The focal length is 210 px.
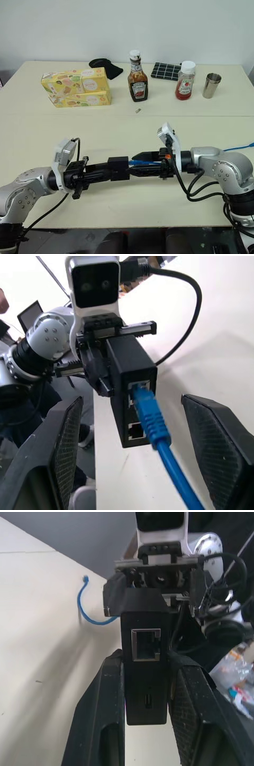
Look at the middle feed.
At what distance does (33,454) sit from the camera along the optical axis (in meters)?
0.059

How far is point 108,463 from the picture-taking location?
25.2 centimetres

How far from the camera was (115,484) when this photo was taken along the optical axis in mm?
229

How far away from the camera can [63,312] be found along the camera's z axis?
264 millimetres

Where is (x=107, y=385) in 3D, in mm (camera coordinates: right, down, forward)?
(-13, 2, 137)

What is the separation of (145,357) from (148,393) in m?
0.025

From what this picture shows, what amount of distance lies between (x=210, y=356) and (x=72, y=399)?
22.8 centimetres

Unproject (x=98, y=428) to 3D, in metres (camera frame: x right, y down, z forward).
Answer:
(-0.041, 0.066, 0.297)

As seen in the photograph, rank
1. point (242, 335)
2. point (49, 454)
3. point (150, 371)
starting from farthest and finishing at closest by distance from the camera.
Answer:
point (242, 335) → point (150, 371) → point (49, 454)

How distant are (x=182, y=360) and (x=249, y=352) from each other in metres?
0.081

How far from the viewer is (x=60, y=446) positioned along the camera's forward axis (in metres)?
0.064

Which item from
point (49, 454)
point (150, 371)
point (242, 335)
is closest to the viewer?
point (49, 454)

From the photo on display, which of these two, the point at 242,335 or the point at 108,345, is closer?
the point at 108,345

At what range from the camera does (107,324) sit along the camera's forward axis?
18.6 cm

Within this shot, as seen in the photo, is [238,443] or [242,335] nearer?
[238,443]

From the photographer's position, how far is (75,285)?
17.3 centimetres

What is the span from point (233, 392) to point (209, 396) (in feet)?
0.076

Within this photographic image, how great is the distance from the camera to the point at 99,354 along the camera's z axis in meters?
0.162

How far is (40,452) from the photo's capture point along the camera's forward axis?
6.0 centimetres

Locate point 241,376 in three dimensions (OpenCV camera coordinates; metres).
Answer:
(0.123, -0.007, 0.233)

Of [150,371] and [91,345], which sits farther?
[91,345]

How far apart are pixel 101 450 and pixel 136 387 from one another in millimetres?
181

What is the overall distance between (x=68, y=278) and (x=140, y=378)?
11.8 centimetres
